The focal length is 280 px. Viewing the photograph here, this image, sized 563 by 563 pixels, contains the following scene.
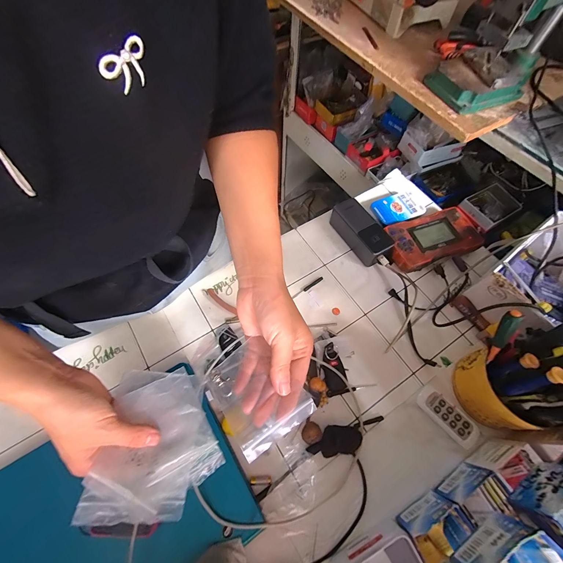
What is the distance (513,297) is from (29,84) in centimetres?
54.0

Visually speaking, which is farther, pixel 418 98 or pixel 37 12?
pixel 418 98

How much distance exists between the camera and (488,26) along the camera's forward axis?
1.498ft

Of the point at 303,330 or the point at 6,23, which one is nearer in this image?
the point at 6,23

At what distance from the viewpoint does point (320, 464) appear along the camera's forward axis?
0.382 meters

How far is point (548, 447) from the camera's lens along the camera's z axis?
34.6 cm

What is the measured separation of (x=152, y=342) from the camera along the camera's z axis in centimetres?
46.1

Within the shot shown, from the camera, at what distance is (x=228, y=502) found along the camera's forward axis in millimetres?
350

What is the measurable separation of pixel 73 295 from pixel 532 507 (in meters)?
0.490

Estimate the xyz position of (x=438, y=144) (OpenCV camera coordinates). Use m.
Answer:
(0.430, -0.375, 0.759)

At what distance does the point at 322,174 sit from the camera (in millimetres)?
1356

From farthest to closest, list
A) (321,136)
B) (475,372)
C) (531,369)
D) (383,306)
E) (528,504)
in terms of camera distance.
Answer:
(321,136) → (383,306) → (475,372) → (531,369) → (528,504)

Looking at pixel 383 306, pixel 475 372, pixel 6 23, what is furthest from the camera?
pixel 383 306

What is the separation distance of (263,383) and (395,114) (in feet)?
2.923

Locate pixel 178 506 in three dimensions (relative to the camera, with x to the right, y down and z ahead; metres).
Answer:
(-0.098, 0.213, 0.264)

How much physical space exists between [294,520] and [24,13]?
50.1 centimetres

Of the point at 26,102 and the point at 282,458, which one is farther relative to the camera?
the point at 282,458

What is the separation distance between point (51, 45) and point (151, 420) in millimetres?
300

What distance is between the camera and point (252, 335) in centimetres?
29.0

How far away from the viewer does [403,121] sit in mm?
821

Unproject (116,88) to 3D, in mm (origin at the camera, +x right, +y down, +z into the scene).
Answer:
(-93, -109, 157)

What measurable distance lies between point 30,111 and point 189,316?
377 millimetres

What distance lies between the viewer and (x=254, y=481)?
1.225 ft
